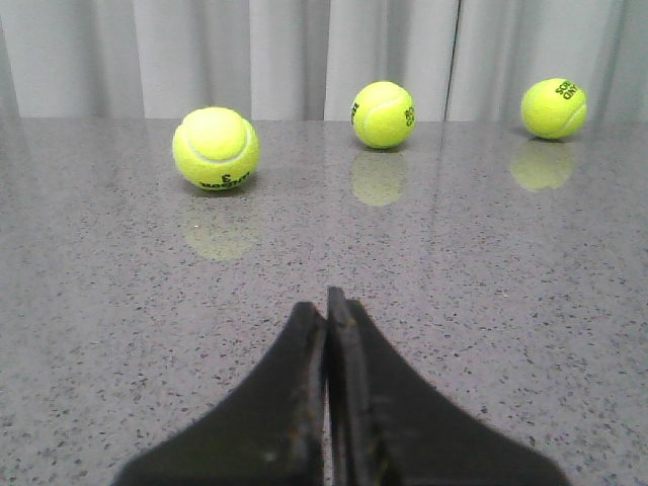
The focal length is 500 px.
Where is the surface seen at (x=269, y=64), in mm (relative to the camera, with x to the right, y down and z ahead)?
(-68, -194, 619)

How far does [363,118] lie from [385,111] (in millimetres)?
23

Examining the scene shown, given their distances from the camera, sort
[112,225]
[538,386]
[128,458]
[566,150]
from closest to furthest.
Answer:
1. [128,458]
2. [538,386]
3. [112,225]
4. [566,150]

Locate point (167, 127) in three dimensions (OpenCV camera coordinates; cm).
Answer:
(-19.9, -11.9, 63.2)

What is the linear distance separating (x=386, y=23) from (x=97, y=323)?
0.495m

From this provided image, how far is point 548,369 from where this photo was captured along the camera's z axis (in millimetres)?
224

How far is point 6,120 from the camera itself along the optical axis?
65.2 centimetres

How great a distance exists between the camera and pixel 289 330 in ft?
0.344

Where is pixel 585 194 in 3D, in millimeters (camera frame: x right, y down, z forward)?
(216, -21, 414)

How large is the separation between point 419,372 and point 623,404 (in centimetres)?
8.2

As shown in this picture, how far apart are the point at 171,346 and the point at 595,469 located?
18.3cm

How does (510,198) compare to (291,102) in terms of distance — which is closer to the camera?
(510,198)

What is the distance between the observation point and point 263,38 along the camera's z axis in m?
0.604

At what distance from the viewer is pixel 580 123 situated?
544 millimetres

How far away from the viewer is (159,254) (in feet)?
1.070

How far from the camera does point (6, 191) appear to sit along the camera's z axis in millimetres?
432

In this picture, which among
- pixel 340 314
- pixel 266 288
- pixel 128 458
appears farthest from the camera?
pixel 266 288

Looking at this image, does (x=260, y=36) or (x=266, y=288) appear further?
(x=260, y=36)

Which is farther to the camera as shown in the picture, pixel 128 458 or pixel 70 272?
pixel 70 272

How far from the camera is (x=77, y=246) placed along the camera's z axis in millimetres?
337

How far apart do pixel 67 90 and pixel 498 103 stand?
1.826ft

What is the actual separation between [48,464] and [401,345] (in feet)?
0.498

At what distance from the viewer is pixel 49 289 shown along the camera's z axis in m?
0.288
